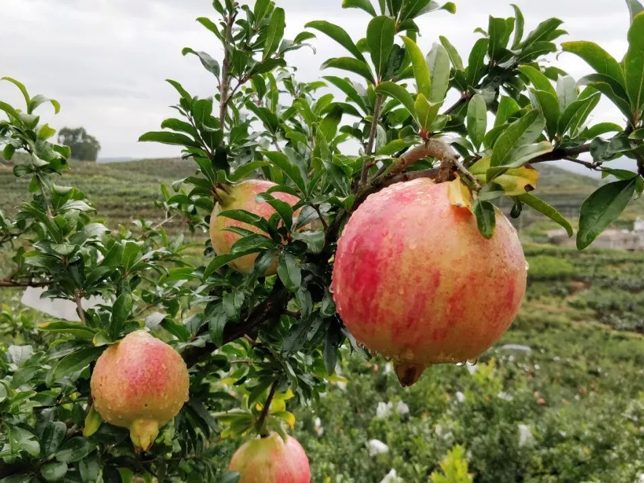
Operator: Set the gripper width for the brown twig at column 371, row 140: how wide is it? Use cm. Digits only.
Robot: 0.4
Operator: How far is the tree branch at column 242, row 326 from me, looking through this camera? Use cm. Digits only.
Robot: 50.8
Operator: What distance is the brown twig at column 371, row 140 from the camera at? Use cm. Digits only.
Robot: 41.4
